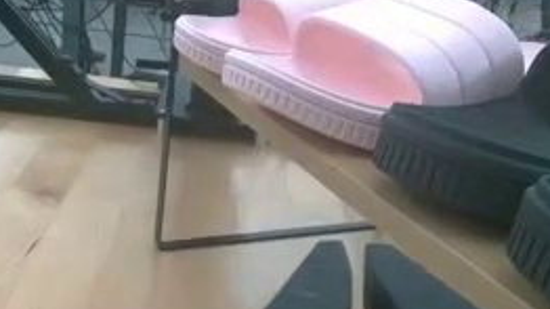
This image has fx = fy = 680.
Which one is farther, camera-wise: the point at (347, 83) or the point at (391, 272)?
The point at (347, 83)
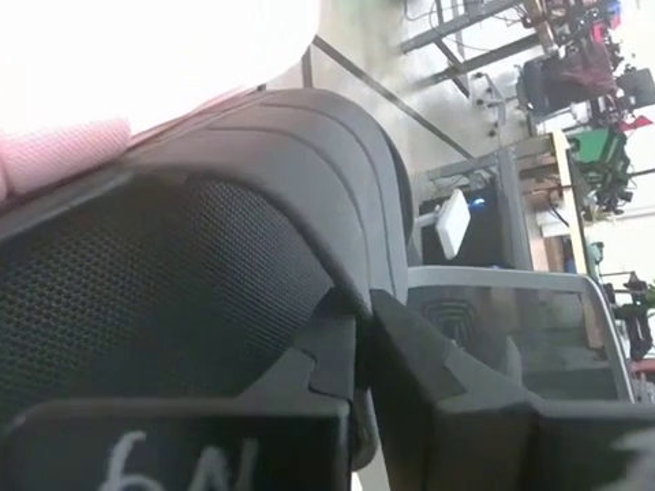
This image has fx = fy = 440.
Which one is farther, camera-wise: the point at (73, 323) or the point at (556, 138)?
The point at (556, 138)
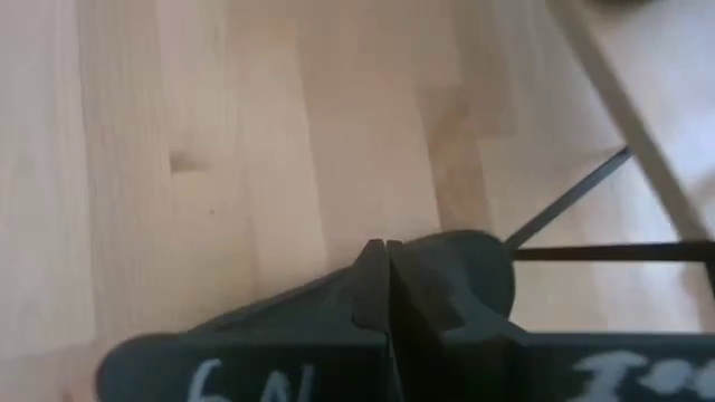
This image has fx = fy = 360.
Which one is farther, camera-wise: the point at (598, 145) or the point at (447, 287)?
The point at (598, 145)
